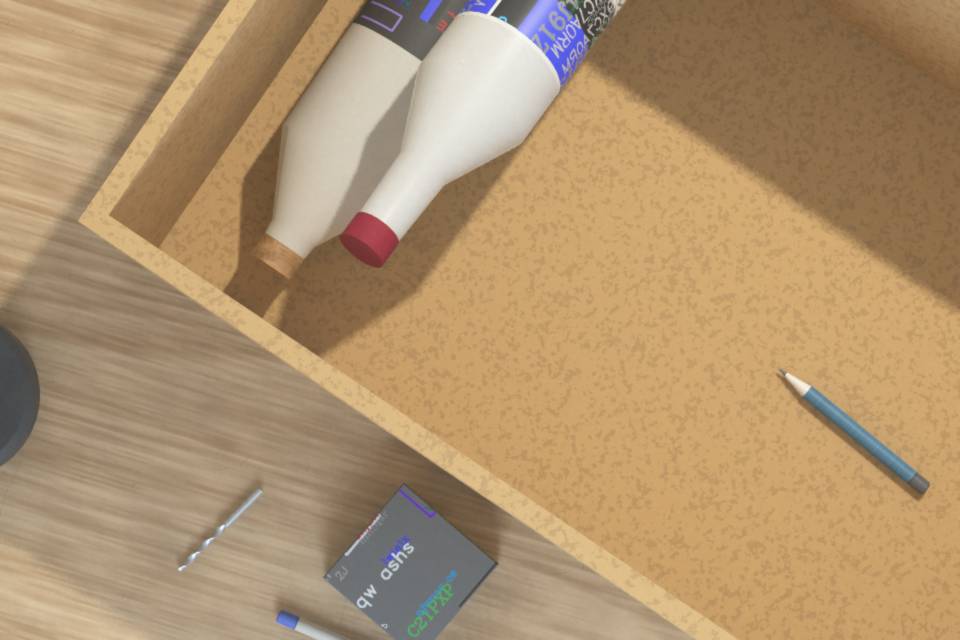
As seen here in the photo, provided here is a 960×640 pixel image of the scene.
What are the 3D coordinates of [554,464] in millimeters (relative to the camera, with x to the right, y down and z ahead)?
(48, 93, 1666)

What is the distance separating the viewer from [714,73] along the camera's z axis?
1.684 meters

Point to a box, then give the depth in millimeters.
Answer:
[410, 569], 1635 millimeters

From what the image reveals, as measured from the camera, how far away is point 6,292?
5.500 ft

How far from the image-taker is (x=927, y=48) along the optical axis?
1.623m

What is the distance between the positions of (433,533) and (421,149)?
0.889ft

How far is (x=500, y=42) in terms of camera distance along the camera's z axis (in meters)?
1.504

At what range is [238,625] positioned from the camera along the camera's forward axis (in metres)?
1.662

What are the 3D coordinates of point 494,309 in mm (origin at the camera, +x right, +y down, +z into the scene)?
(9, -7, 1673)

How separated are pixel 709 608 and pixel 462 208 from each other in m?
0.303

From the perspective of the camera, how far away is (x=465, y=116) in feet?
4.910

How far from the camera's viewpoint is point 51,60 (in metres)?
1.687

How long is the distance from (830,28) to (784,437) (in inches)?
10.56

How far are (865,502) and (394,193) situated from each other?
1.292ft

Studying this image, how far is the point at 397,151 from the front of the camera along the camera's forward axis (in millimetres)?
1602
